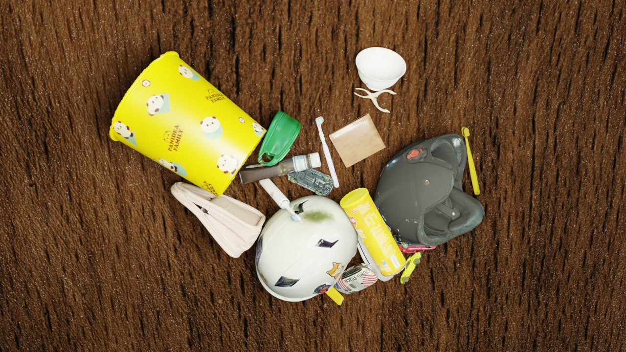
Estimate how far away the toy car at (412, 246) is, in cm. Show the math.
Edges: (393, 235), (436, 247)
Actual span ≈ 11.9 cm
Span in the image = √((436 - 393)² + (247 - 235)²) = 45 px
Focal length ≈ 450 px
Depth = focal length × actual span / span in the image = 450 × 11.9 / 45 = 119.0 cm
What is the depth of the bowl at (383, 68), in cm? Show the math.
Edges: (356, 67), (406, 67)
Actual span ≈ 11.8 cm
Span in the image = 406 - 356 = 50 px
Depth = focal length × actual span / span in the image = 450 × 11.8 / 50 = 106.2 cm
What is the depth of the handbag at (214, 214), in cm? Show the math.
Edges: (180, 181), (248, 249)
Actual span ≈ 22.9 cm
Span in the image = √((248 - 180)² + (249 - 181)²) = 96 px
Depth = focal length × actual span / span in the image = 450 × 22.9 / 96 = 107.3 cm
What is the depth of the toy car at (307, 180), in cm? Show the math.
Edges: (289, 173), (329, 193)
Actual span ≈ 11.4 cm
Span in the image = √((329 - 289)² + (193 - 173)²) = 45 px
Depth = focal length × actual span / span in the image = 450 × 11.4 / 45 = 114.0 cm
